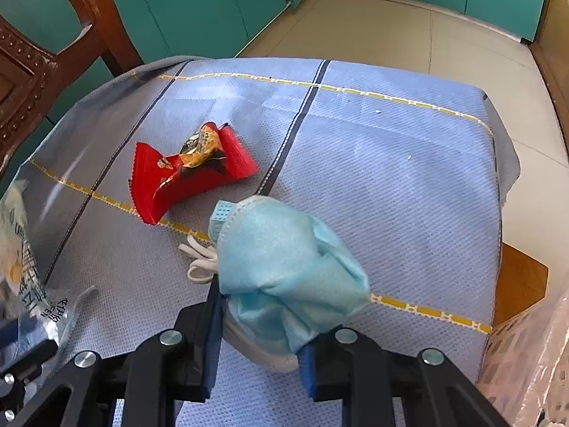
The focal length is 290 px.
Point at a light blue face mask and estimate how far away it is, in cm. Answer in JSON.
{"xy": [291, 283], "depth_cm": 7.9}
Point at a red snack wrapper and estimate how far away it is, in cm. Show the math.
Location: (212, 159)
Opposite edges: (130, 191), (236, 137)
Apparent span = √((236 − 130)² + (191 − 137)²) = 119 px
Real span ≈ 8.0 cm
Depth = focal length × real span ÷ apparent span = 290 × 8.0 ÷ 119 = 19.5 cm
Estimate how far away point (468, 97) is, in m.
0.187
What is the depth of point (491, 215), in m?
0.139
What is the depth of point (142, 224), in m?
0.200
